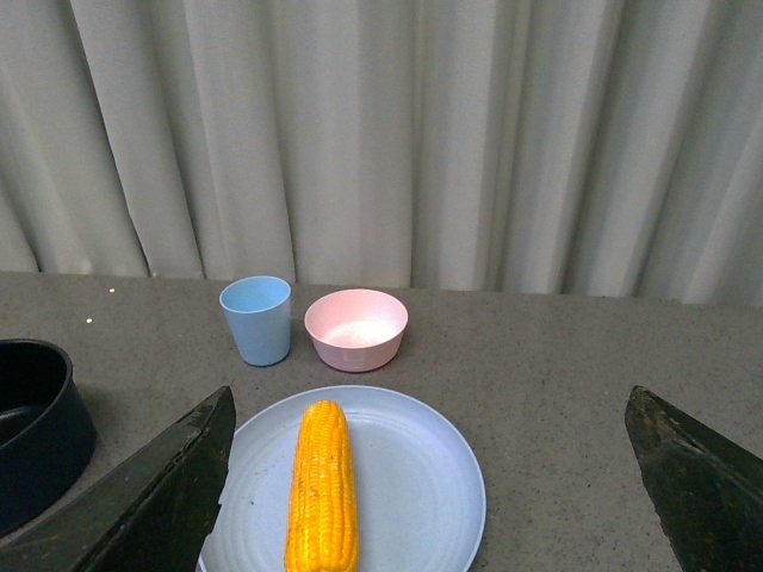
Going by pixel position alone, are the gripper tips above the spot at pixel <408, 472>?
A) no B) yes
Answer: B
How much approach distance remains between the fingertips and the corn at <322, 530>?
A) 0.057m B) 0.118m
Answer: B
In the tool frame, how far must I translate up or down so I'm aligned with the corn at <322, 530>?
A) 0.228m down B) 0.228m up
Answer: A
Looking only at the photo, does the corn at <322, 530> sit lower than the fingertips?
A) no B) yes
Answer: B
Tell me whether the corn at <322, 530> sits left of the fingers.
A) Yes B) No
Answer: A
